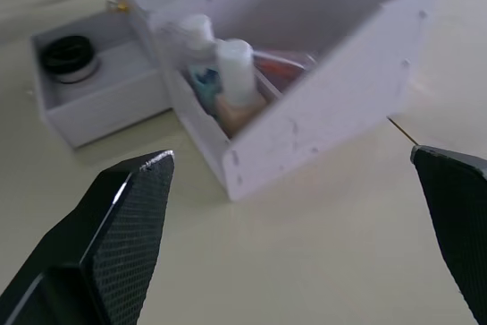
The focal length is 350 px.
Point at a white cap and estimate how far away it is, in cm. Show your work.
Position in the image: (196, 26)
Endpoints: (192, 16), (204, 48)
Span in pixels = √((204 - 192)² + (48 - 16)²) = 34 px
Actual span ≈ 2.6 cm
Distance = focal length · actual span / span in pixels = 350 · 2.6 / 34 = 26.8 cm
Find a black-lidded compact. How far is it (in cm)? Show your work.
Position in the image: (69, 59)
Endpoints: (47, 71), (93, 48)
Span in pixels = √((93 - 47)² + (71 - 48)²) = 51 px
Actual span ≈ 5.2 cm
Distance = focal length · actual span / span in pixels = 350 · 5.2 / 51 = 35.7 cm
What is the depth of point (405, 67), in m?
0.310
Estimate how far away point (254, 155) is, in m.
0.268
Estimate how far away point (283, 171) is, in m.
0.311
